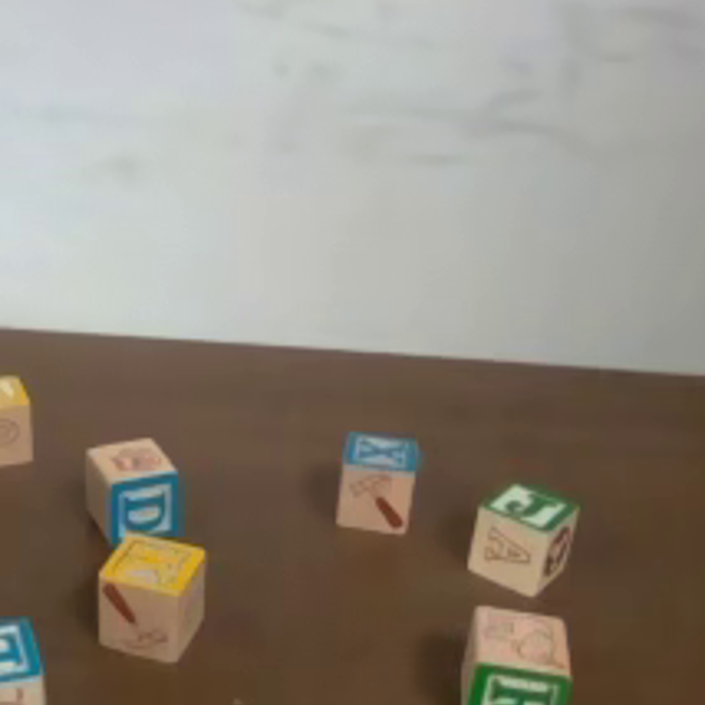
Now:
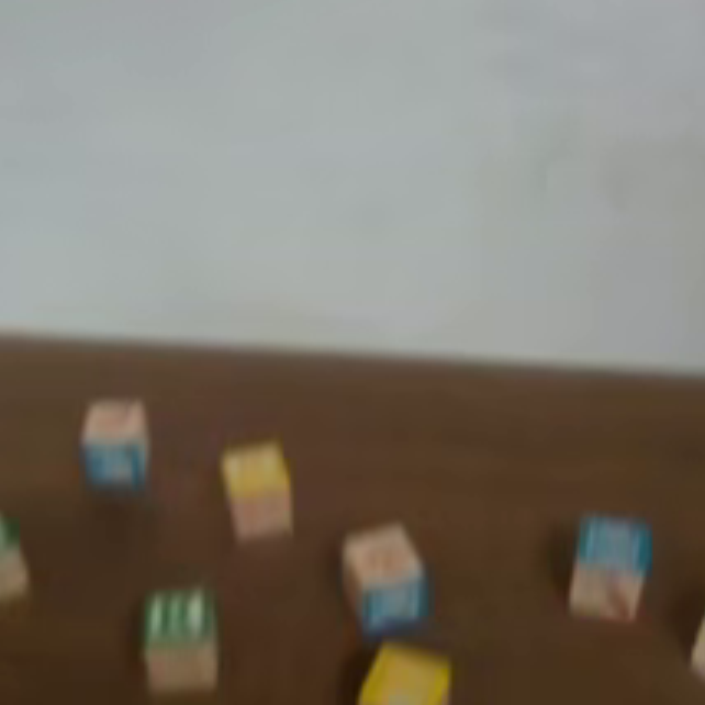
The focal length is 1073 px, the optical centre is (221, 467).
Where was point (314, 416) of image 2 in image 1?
[62, 373]
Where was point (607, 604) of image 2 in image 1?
[377, 511]
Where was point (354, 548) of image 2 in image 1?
[98, 452]
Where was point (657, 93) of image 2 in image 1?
[404, 54]
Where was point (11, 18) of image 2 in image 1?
out of view
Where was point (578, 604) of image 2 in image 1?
[346, 514]
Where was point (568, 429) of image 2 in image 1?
[330, 391]
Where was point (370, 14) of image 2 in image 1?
out of view
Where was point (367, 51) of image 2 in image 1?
out of view
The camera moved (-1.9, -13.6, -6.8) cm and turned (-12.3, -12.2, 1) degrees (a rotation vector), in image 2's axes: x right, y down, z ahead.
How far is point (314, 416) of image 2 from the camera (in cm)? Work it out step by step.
In image 1: (62, 373)
Lens distortion: small
With the camera's turn undone = (62, 373) rotated by (12.3, 12.2, -1) degrees = (287, 135)
Disparity in y = 135 − 416 = -281 px
Pixels from centre = 135 − 467 = -332 px
Depth = (focal length × move down − pixels from centre × move ahead) ÷ disparity = (1073 × (-13.6) − (-332) × (-6.8)) ÷ (-281) = (-14592.8 − 2257.6) ÷ (-281) = -16850.4 ÷ (-281) = 60.0 cm
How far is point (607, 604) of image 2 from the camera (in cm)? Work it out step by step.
In image 1: (377, 511)
Lens distortion: small
With the camera's turn undone = (377, 511) rotated by (12.3, 12.2, -1) degrees = (626, 269)
Disparity in y = 269 − 604 = -335 px
Pixels from centre = 269 − 467 = -198 px
Depth = (focal length × move down − pixels from centre × move ahead) ÷ disparity = (1073 × (-13.6) − (-198) × (-6.8)) ÷ (-335) = (-14592.8 − 1346.4) ÷ (-335) = -15939.2 ÷ (-335) = 47.6 cm
